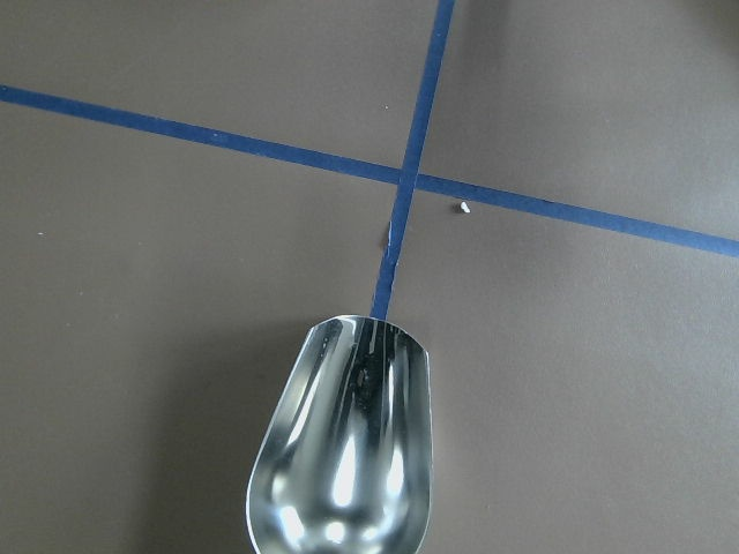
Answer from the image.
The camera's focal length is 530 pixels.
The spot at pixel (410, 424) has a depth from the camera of 308 mm.
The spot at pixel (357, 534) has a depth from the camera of 296 mm.
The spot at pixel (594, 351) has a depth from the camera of 329 mm.
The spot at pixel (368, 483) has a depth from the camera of 299 mm.
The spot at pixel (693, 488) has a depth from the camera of 324 mm.
